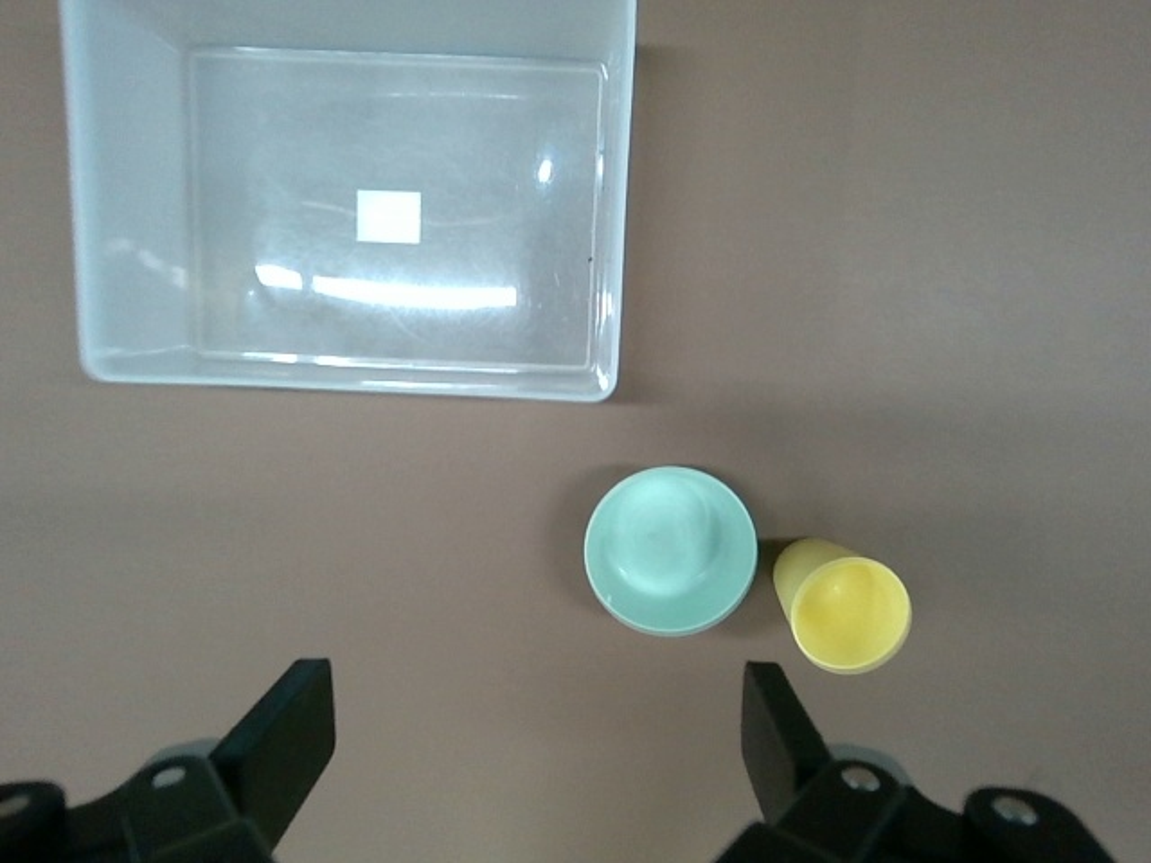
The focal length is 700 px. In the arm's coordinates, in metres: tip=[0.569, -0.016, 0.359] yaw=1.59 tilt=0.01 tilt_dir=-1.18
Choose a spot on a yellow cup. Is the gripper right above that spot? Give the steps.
Yellow cup: pixel (846, 603)
Where the gripper would land: (571, 478)
Error right in the image ≈ 0.191 m
Error up in the image ≈ -0.084 m
Image right, in the arm's axes = (cos(yaw), sin(yaw)) = (cos(1.59), sin(1.59)) = (-0.019, 1.000)
Image up, in the arm's axes = (-sin(yaw), cos(yaw)) = (-1.000, -0.019)
Move = error right · image right + error up · image up = 0.191 · (-0.019, 1.000) + (-0.084) · (-1.000, -0.019) = (0.080, 0.193) m
New position = tip + move = (0.569, -0.016) + (0.080, 0.193) = (0.649, 0.177) m
Length of the move = √(0.080² + 0.193²) = 0.209 m
Lined up (within 0.02 m)? 0.209 ≥ 0.02, so no
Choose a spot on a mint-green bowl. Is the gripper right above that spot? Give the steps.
Mint-green bowl: pixel (669, 543)
Where the gripper would land: (571, 478)
Error right in the image ≈ 0.073 m
Error up in the image ≈ -0.050 m
Image right, in the arm's axes = (cos(yaw), sin(yaw)) = (cos(1.59), sin(1.59)) = (-0.019, 1.000)
Image up, in the arm's axes = (-sin(yaw), cos(yaw)) = (-1.000, -0.019)
Move = error right · image right + error up · image up = 0.073 · (-0.019, 1.000) + (-0.050) · (-1.000, -0.019) = (0.049, 0.074) m
New position = tip + move = (0.569, -0.016) + (0.049, 0.074) = (0.618, 0.058) m
Length of the move = √(0.049² + 0.074²) = 0.089 m
Lined up (within 0.02 m)? 0.089 ≥ 0.02, so no
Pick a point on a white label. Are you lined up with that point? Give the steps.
White label: pixel (385, 214)
Where the gripper would land: (571, 478)
Error right in the image ≈ -0.130 m
Error up in the image ≈ 0.196 m
Image right, in the arm's axes = (cos(yaw), sin(yaw)) = (cos(1.59), sin(1.59)) = (-0.019, 1.000)
Image up, in the arm's axes = (-sin(yaw), cos(yaw)) = (-1.000, -0.019)
Move = error right · image right + error up · image up = -0.130 · (-0.019, 1.000) + 0.196 · (-1.000, -0.019) = (-0.194, -0.134) m
New position = tip + move = (0.569, -0.016) + (-0.194, -0.134) = (0.375, -0.150) m
Length of the move = √((-0.194)² + (-0.134)²) = 0.236 m
Lined up (within 0.02 m)? 0.236 ≥ 0.02, so no
